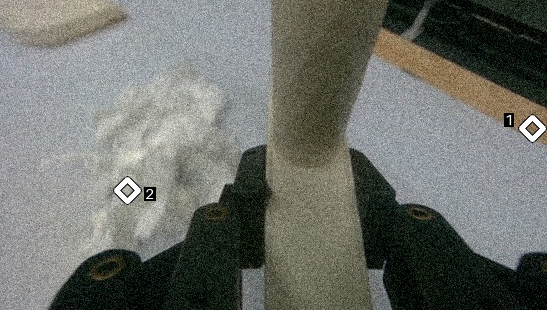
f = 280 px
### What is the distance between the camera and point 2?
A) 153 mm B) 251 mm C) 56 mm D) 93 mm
A)

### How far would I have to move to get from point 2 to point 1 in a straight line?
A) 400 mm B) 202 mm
A)

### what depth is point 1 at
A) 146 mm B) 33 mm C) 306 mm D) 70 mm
C)

